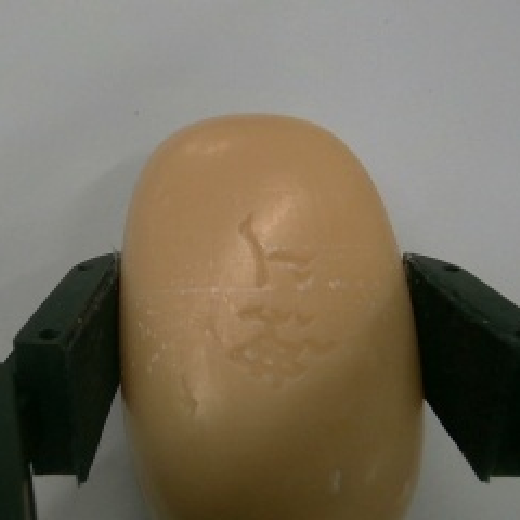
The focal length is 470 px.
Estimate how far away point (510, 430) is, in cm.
6.9
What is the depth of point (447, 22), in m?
0.160
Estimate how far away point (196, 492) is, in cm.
7.5
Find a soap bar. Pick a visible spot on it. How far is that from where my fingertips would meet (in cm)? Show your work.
Where the fingertips would meet: at (252, 291), depth ~ 11.4 cm
Soap bar: at (271, 362), depth ~ 7.8 cm
Ahead = object depth - fingertip depth = 7.8 - 11.4 = -3.6 cm
Right of the fingertips ~ 0.0 cm
Down from the fingertips ~ 0.9 cm
Distance = sqrt(ahead**2 + right**2 + down**2) = sqrt((-3.6)**2 + 0.0**2 + 0.9**2) = 3.7 cm
